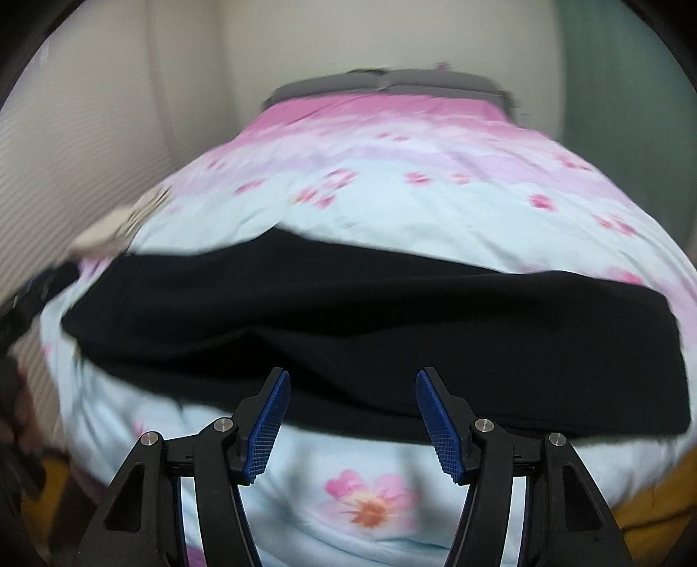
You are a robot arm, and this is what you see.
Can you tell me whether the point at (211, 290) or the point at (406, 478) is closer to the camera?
The point at (406, 478).
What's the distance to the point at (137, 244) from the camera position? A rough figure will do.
18 inches.
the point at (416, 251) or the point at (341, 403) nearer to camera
The point at (341, 403).
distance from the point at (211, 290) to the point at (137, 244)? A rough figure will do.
15 inches.
